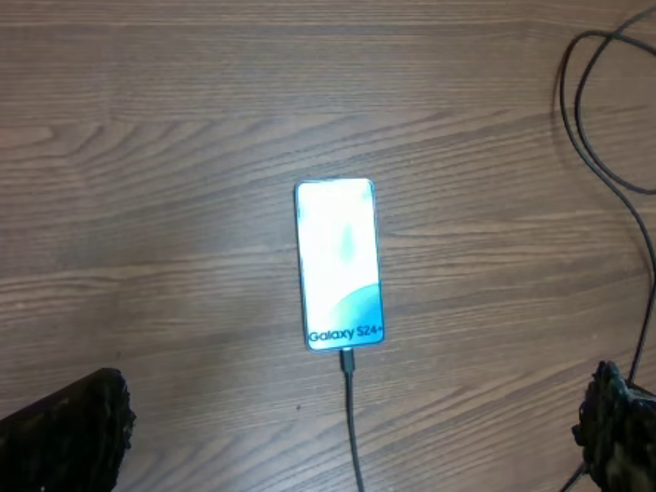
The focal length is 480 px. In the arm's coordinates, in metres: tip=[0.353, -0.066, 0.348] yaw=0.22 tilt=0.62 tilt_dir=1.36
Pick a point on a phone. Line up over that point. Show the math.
Phone: pixel (336, 203)
Where the gripper would land: (249, 301)
Gap right in the image ≈ 0.077 m
Gap up in the image ≈ 0.092 m
Image right, in the arm's axes = (cos(yaw), sin(yaw)) = (cos(0.22), sin(0.22)) = (0.976, 0.218)
Image up, in the arm's axes = (-sin(yaw), cos(yaw)) = (-0.218, 0.976)
Move = gap right · image right + gap up · image up = 0.077 · (0.976, 0.218) + 0.092 · (-0.218, 0.976) = (0.055, 0.107) m
Target = tip + move = (0.353, -0.066) + (0.055, 0.107) = (0.408, 0.041) m
Distance to move = √(0.055² + 0.107²) = 0.120 m
Lined up before moving (within 0.02 m)? 0.120 ≥ 0.02, so no
